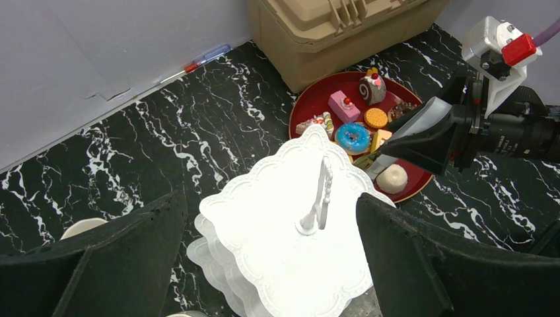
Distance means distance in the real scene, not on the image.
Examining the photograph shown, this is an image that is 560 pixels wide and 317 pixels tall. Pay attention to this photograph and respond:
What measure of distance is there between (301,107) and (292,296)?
0.435 metres

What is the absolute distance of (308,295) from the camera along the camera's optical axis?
23.5 cm

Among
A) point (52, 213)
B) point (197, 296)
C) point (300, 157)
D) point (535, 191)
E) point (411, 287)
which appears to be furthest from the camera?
point (535, 191)

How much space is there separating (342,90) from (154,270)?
596mm

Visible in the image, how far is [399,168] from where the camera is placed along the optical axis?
53.1cm

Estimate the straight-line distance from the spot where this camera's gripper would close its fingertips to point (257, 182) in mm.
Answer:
124

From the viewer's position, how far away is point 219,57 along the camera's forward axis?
670 mm

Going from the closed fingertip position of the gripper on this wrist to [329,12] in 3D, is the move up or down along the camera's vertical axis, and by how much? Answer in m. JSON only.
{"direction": "up", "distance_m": 0.251}

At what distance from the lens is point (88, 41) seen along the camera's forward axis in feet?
1.634

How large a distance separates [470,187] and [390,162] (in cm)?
27.8

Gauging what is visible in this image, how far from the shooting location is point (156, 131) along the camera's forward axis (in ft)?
1.922

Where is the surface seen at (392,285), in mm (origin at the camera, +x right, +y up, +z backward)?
(43, -45, -103)

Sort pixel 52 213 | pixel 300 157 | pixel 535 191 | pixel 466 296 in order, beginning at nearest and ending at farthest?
pixel 466 296, pixel 300 157, pixel 52 213, pixel 535 191

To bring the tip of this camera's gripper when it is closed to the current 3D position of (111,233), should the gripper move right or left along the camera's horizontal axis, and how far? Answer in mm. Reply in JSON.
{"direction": "left", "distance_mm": 48}

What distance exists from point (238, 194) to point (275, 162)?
49 millimetres

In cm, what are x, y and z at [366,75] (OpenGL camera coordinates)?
(19.1, 17.8, -59.1)

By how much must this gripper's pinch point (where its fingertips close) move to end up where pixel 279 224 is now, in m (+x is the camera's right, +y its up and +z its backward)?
(0.007, -0.040, -0.113)

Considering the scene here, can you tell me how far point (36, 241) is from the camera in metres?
0.493

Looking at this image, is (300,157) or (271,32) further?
(271,32)

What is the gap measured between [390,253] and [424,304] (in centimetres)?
2.5

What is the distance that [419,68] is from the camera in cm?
67.2

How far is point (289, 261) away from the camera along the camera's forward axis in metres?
0.248

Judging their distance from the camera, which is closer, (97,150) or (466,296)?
(466,296)

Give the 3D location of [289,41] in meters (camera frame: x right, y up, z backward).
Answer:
(0.025, 0.200, -0.474)

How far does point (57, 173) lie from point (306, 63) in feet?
1.709

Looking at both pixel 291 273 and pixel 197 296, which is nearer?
pixel 291 273

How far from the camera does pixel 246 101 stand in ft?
2.038
